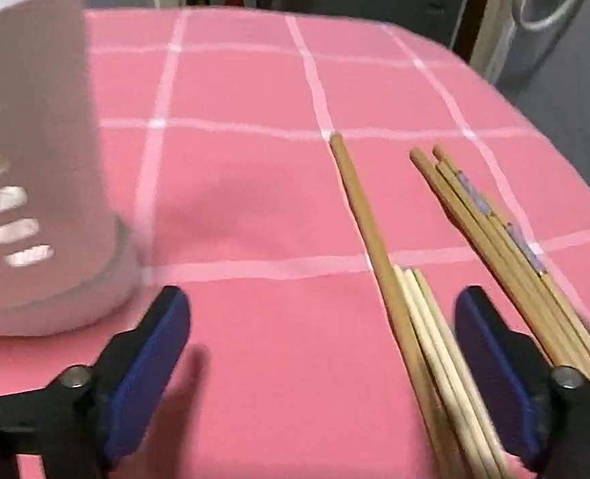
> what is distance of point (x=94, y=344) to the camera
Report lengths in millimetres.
149
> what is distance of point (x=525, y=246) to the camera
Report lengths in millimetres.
203
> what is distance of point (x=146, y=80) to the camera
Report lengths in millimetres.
261
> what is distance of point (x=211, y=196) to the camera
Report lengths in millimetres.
206
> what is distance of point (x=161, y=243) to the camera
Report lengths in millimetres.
185
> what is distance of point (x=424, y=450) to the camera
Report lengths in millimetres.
134
